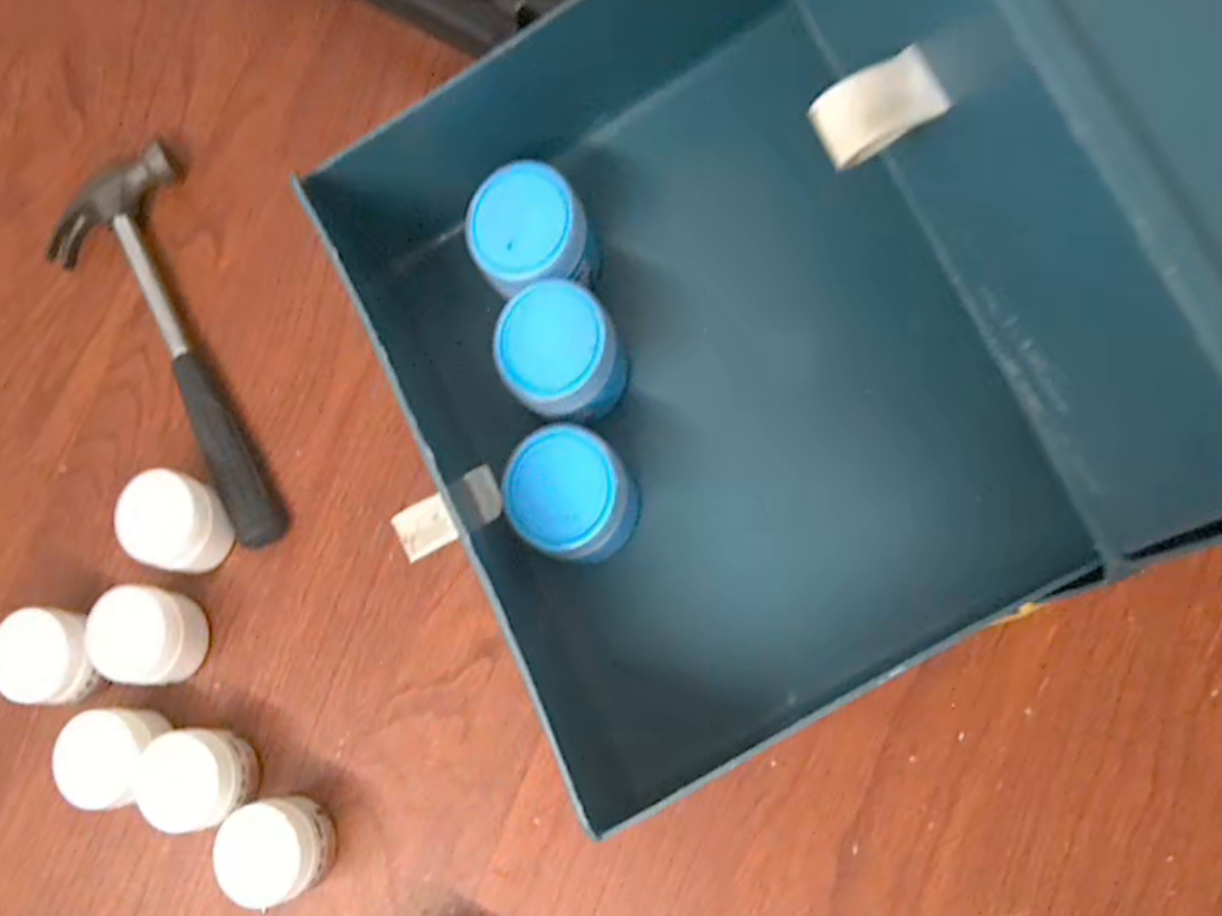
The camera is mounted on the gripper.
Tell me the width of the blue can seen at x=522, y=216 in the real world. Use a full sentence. The estimated width of the blue can seen at x=522, y=216 is 34 mm.
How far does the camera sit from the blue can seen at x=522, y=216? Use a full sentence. The blue can seen at x=522, y=216 appears at a camera distance of 295 mm.
